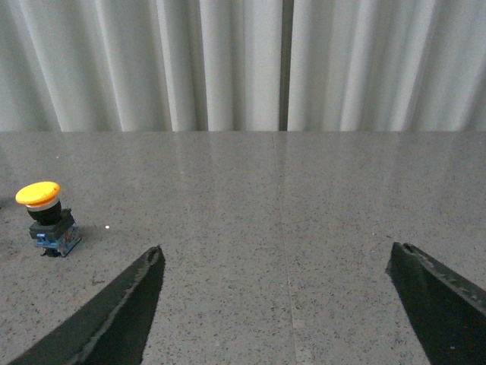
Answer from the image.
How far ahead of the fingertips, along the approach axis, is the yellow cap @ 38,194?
It's 17.8 cm.
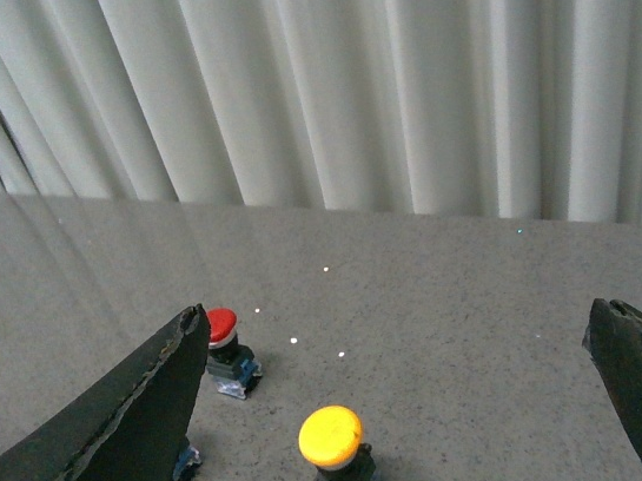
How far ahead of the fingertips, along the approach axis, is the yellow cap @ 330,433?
It's 10.1 cm.
